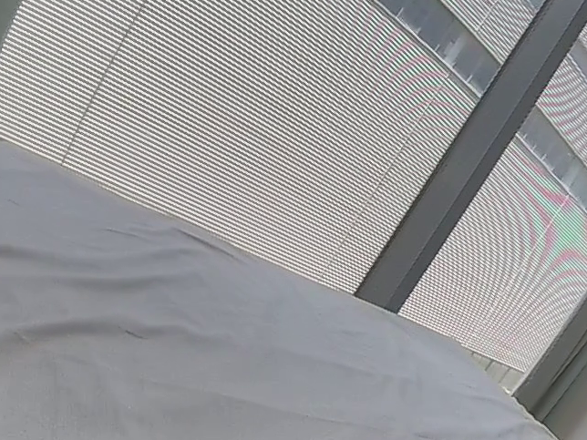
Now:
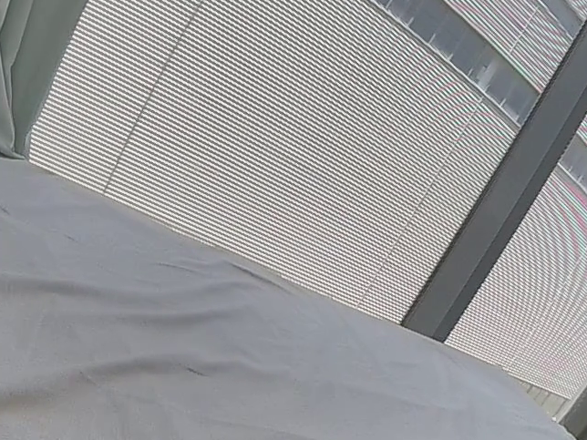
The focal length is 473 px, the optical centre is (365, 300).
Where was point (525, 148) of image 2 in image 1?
[482, 121]
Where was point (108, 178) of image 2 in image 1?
[57, 143]
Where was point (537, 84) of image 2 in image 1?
[501, 59]
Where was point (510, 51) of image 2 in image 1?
[478, 26]
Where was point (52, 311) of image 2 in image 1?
out of view
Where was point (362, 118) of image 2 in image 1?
[317, 87]
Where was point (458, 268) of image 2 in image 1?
[412, 239]
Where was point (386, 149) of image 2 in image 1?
[341, 119]
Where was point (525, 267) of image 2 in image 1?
[479, 240]
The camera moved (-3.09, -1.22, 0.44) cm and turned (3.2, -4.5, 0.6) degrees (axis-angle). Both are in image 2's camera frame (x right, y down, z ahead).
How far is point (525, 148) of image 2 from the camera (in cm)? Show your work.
In image 1: (482, 121)
Lens distortion: too large to triangulate
Depth by eye ≈ 148.4 cm
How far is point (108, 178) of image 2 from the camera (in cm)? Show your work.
In image 1: (57, 143)
Lens distortion: too large to triangulate
Depth by eye ≈ 102.9 cm
